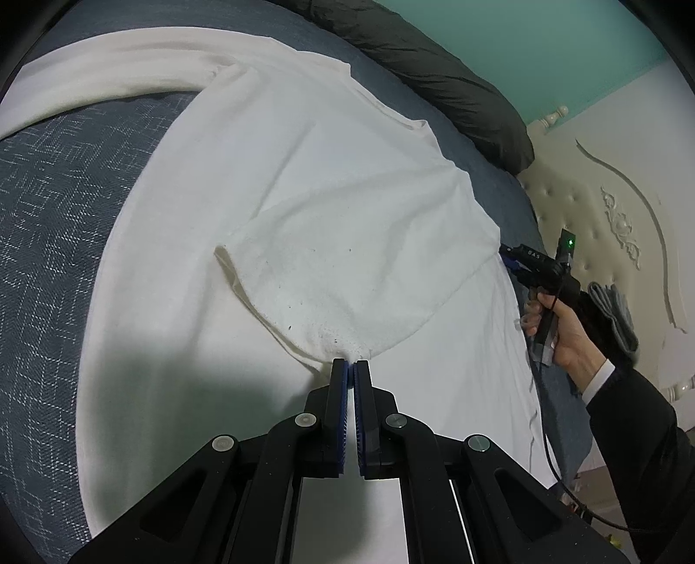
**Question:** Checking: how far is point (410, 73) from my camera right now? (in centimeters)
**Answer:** The depth is 61.9 centimeters.

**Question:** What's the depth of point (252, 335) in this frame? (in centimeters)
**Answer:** 11.9 centimeters or so.

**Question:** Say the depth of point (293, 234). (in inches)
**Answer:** That's 5.7 inches.

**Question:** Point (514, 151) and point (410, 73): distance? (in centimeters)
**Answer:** Just about 56.0 centimeters.

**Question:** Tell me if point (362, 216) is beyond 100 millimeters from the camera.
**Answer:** Yes

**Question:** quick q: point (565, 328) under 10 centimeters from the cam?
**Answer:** No

